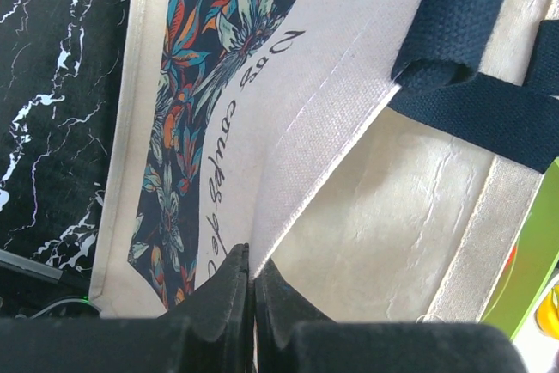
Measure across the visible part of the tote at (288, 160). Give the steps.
Real size ≈ 33.3 cm
Opposite edges: (112, 160), (547, 160)
Size in the image = 547 - 112 = 435 px
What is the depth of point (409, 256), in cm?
22.8
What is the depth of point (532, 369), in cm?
67.3
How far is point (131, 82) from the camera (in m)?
0.346
